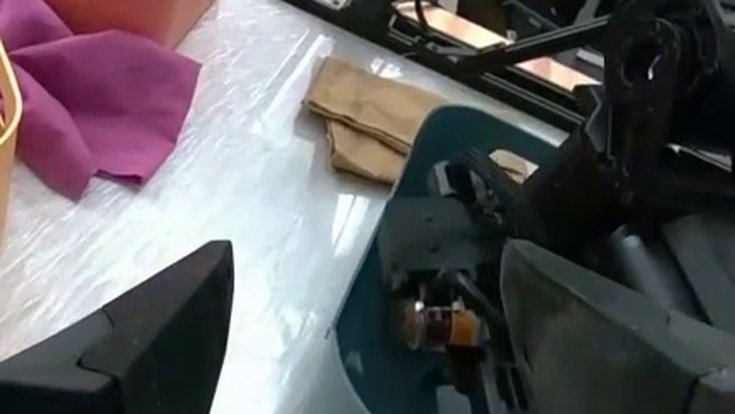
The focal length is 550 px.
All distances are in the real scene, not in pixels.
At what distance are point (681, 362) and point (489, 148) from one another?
1.213 ft

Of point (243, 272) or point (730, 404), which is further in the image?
point (243, 272)

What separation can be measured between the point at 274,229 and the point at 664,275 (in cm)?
28.5

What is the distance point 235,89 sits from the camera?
0.531 m

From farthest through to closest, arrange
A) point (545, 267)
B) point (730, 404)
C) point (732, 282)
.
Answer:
point (732, 282) → point (545, 267) → point (730, 404)

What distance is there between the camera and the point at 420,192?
1.341 feet

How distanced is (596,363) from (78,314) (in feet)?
1.097

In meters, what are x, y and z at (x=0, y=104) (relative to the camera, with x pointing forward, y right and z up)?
(0.308, -0.220, 0.061)

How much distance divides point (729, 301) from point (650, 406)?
0.548ft

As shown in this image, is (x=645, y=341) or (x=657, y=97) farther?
(x=657, y=97)

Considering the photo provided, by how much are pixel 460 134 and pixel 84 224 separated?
0.281 metres

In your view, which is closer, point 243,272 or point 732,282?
point 732,282

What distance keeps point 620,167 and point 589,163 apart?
0.022 metres

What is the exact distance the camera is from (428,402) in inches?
15.23

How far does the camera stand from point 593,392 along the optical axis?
8.1 centimetres

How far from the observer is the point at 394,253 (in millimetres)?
296

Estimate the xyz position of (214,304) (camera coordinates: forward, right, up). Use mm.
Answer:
(92, -26, -16)

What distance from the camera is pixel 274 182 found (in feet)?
1.540

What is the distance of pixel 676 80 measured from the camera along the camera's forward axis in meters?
0.209

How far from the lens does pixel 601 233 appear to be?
25.5 centimetres

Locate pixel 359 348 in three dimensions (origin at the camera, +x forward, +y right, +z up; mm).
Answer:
(380, -7, -95)

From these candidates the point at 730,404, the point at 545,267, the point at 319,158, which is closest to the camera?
the point at 730,404

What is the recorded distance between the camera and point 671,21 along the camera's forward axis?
0.220 m
